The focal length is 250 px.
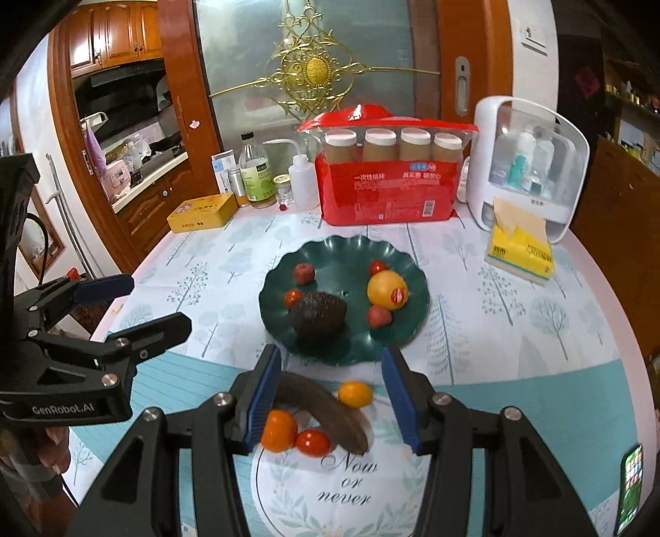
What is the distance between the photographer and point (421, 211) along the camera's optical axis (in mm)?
477

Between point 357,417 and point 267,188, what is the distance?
0.539 m

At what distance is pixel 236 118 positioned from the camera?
1.786ft

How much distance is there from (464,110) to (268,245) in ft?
1.874

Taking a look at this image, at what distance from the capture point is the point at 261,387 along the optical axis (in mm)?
89

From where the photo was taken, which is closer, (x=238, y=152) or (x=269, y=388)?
(x=269, y=388)

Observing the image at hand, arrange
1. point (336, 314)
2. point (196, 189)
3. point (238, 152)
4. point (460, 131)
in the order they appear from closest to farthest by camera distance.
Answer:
point (336, 314) → point (460, 131) → point (238, 152) → point (196, 189)

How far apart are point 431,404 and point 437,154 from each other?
443mm

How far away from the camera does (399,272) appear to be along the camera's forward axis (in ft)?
1.263

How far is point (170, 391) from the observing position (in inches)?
10.95

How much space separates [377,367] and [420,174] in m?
0.339

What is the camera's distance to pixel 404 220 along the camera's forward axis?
49.5 centimetres

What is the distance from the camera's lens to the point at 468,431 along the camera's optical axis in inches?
2.35

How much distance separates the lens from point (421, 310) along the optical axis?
12.43 inches

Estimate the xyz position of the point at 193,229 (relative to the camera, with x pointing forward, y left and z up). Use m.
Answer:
(0.576, 0.359, 0.144)

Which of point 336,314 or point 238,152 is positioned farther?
point 238,152

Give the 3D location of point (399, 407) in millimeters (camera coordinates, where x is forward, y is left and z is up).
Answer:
(88, -27, -48)
